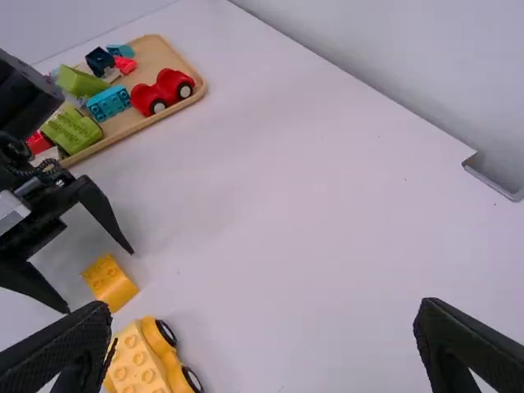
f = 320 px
Query: Distance and direction, both horizontal and vertical, from the gripper's aim to the yellow plastic block car located at (146,366) (inches)?
Result: 3.5 in left, 5.7 in down
Query: Measured only along the gripper's pointing direction, how far away from the fingertips is the yellow plastic block car located at (146,366) (inches)?
Result: 3.6 in
